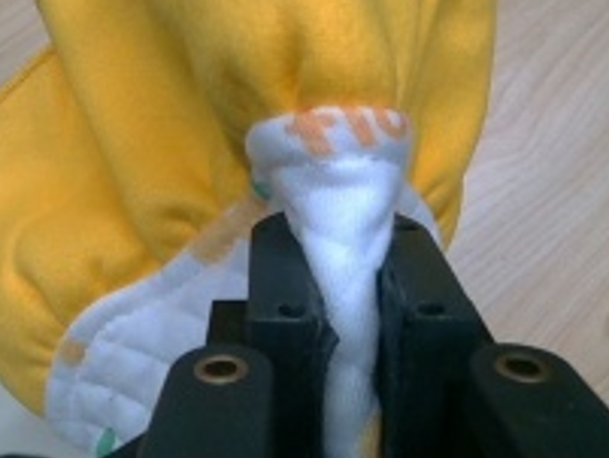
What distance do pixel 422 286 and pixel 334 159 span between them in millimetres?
19

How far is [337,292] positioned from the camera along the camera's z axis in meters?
0.087

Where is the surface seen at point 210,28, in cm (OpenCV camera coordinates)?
(-1.2, -2.6, 8.5)

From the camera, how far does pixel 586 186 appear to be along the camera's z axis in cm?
34.5

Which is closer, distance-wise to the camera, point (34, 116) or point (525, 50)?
point (34, 116)

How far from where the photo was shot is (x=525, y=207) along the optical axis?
339 mm

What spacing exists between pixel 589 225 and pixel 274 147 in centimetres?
29.0

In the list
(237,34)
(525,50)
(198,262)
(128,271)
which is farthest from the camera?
(525,50)

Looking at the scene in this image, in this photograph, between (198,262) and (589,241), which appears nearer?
(198,262)

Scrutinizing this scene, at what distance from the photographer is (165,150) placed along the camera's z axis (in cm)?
12.9

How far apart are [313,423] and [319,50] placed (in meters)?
0.046

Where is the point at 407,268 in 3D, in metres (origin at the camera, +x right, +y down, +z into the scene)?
(0.013, 0.005, 0.087)

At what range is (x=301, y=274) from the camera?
3.37 inches

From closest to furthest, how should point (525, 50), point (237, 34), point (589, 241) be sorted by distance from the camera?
point (237, 34), point (589, 241), point (525, 50)

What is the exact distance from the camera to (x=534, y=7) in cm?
38.6

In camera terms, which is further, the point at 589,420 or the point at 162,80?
the point at 162,80

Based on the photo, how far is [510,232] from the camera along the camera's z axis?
33.4 centimetres

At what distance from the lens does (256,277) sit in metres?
0.086

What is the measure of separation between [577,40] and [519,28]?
3.2 centimetres

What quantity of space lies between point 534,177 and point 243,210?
10.57 inches

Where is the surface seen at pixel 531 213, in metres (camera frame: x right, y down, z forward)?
(0.114, -0.008, 0.338)

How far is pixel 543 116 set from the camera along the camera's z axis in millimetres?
359

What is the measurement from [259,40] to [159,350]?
0.070m
